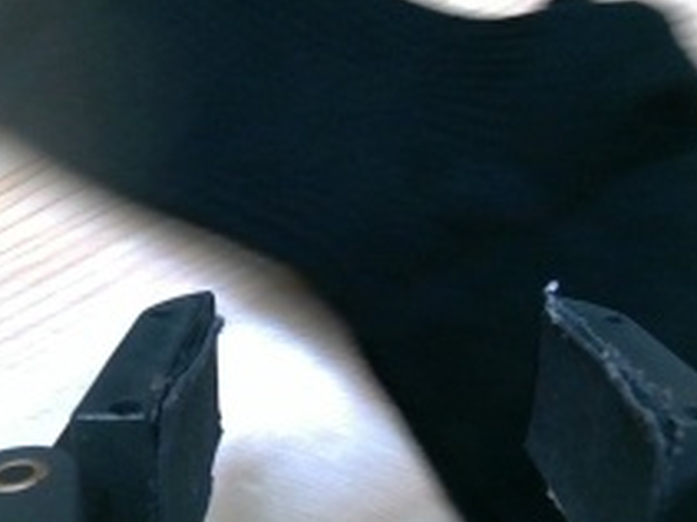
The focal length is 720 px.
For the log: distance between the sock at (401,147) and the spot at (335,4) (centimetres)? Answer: 4.7 centimetres
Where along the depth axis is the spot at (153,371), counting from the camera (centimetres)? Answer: 7.7 centimetres
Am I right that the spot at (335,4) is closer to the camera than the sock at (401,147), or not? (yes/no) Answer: no
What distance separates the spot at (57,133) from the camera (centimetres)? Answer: 14.1 centimetres
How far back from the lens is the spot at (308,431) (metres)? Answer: 0.119 metres
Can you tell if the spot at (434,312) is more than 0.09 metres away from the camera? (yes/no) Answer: yes
